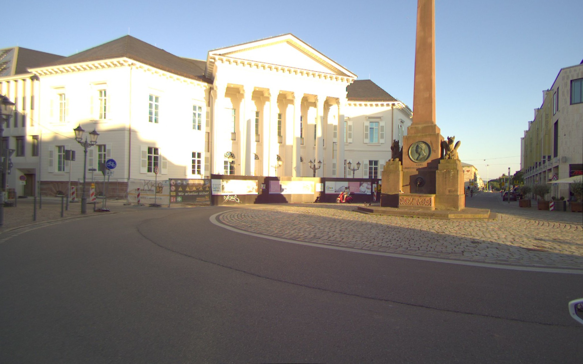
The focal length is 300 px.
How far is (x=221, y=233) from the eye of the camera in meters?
8.48

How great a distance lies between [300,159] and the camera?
131 ft

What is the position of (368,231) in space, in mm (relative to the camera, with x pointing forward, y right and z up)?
(8740, 2194, -1334)

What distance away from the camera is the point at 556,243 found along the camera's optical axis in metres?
7.53

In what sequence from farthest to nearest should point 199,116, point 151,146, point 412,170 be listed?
point 199,116
point 151,146
point 412,170

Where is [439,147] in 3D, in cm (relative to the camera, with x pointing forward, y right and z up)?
(1550, 756, 181)

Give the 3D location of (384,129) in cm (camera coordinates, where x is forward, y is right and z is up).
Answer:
(4205, 1279, 733)

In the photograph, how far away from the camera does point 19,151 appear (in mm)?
34137

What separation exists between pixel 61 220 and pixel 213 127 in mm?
24470

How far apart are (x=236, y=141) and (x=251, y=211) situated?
73.5ft

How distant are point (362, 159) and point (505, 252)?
36292mm

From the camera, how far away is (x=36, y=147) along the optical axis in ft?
105

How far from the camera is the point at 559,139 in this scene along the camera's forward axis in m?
31.9

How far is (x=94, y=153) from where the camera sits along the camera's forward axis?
98.7 ft

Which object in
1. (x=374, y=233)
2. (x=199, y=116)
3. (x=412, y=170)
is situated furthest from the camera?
(x=199, y=116)

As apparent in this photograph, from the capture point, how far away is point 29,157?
33.3 m

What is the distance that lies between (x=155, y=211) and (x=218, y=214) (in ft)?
17.7

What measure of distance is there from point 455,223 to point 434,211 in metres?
1.98

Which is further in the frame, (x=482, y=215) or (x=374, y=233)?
(x=482, y=215)

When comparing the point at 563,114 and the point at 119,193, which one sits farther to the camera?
the point at 563,114

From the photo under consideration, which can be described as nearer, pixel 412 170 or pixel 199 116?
pixel 412 170

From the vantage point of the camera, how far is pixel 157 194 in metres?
22.2

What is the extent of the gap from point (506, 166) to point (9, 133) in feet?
198
